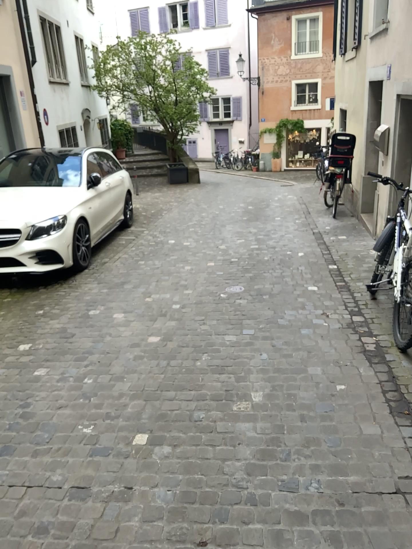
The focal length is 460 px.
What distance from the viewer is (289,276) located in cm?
494

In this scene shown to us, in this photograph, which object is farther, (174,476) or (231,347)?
(231,347)

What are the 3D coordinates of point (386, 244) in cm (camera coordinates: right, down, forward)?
(143, -19, 363)

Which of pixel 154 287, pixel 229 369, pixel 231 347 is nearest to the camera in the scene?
pixel 229 369

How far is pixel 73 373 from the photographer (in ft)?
10.4

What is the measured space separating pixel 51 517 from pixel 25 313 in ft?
8.99

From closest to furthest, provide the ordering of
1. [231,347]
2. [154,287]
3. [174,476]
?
[174,476]
[231,347]
[154,287]

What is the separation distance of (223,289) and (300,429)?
236 centimetres

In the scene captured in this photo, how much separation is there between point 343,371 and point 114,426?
58.1 inches

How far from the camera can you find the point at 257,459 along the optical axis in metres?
2.22

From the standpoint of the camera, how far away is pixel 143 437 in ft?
8.00

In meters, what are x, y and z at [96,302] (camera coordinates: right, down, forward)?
(-1.07, 0.33, 4.52)

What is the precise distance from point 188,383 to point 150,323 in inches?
43.2

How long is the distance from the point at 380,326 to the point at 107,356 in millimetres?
2094

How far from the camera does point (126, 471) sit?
2.19 meters

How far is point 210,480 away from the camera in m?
2.10

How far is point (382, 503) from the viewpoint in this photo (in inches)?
75.6

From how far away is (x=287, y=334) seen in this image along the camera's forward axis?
355 centimetres

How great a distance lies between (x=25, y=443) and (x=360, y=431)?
1763 millimetres

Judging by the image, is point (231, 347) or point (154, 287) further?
point (154, 287)

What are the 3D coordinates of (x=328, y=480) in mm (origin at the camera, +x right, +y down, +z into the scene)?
(552, 950, 2059)

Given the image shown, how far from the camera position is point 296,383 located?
2855 mm
